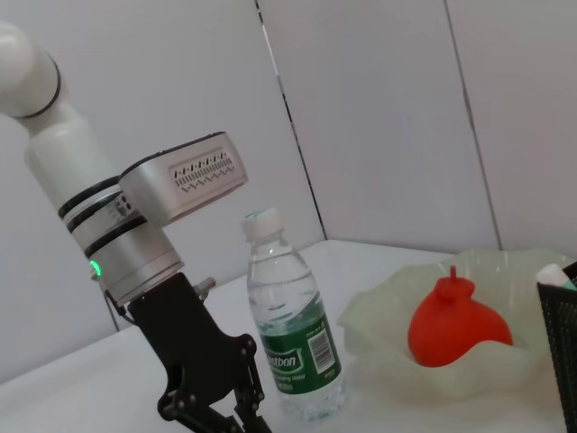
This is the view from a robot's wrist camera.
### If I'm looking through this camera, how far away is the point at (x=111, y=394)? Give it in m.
0.639 m.

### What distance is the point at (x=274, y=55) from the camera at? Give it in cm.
96.8 cm.

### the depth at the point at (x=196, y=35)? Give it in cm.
91.4 cm.

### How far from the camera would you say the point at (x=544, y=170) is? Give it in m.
0.599 m.

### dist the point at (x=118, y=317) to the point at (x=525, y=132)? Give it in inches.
25.7 in.

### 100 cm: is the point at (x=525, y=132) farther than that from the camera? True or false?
False.

